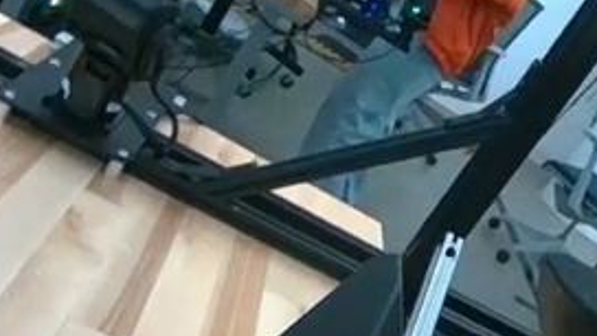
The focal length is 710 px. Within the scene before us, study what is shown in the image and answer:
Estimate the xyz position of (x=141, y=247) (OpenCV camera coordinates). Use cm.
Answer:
(-12.7, 6.6, 61.9)

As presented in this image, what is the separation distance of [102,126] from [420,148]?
0.983 ft

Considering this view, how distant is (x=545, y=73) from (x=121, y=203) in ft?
1.31

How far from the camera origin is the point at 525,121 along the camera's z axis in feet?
2.12

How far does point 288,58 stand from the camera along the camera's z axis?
370.1cm

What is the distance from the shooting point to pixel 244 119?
9.983ft

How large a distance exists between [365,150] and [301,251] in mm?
128

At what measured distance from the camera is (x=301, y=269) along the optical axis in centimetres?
72.0

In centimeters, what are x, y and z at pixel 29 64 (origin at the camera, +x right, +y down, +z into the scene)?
(-25.4, -10.0, 73.1)

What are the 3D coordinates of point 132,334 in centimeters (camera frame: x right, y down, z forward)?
(-11.4, 11.8, 52.4)

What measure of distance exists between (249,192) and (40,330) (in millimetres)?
274

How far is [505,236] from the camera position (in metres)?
3.60

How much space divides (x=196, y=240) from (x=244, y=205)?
0.07 m

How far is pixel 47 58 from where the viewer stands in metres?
0.73

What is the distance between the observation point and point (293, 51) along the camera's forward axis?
145.26 inches

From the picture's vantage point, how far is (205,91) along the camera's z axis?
3014 mm

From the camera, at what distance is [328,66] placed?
3698mm

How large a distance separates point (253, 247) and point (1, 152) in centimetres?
23.3
